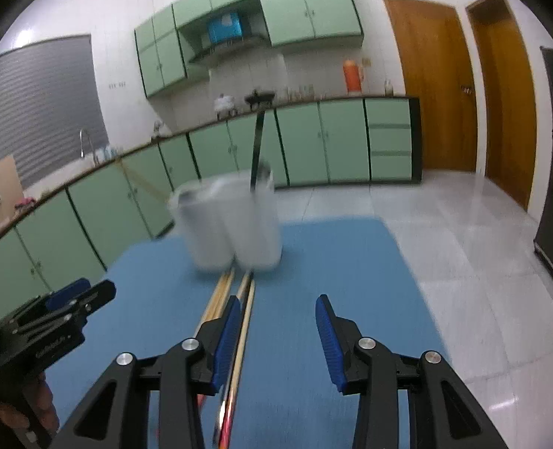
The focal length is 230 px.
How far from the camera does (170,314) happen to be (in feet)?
0.915

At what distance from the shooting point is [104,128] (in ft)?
5.485

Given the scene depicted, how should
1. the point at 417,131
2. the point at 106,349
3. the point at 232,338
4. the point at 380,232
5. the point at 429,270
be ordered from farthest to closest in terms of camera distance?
the point at 417,131 > the point at 429,270 > the point at 380,232 > the point at 106,349 > the point at 232,338

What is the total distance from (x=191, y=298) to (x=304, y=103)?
184.7 centimetres

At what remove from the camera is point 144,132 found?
7.170ft

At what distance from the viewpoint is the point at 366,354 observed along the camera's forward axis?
6.5 cm

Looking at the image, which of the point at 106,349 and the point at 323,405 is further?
the point at 106,349

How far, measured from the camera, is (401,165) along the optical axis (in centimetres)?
173.1

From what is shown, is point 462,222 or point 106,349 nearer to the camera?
point 106,349

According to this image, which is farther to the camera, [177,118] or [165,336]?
[177,118]

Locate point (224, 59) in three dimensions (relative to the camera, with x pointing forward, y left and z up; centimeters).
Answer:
(204.8, 58.0, 188.4)

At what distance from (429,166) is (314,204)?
1.567 metres

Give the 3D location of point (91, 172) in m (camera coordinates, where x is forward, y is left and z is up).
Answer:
(1.157, 1.260, 0.388)

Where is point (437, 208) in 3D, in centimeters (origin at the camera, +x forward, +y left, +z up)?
(137.8, -118.5, 14.2)

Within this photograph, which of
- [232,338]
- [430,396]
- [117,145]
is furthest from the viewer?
[117,145]

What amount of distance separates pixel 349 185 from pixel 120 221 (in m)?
1.928

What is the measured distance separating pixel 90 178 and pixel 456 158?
11.296 feet

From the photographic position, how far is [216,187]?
0.999ft

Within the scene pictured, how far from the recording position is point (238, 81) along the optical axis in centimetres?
224.9

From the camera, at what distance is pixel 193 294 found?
308 mm

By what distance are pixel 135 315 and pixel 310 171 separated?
1926 mm

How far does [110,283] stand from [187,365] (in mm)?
148

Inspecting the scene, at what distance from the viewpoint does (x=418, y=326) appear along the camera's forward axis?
0.190m
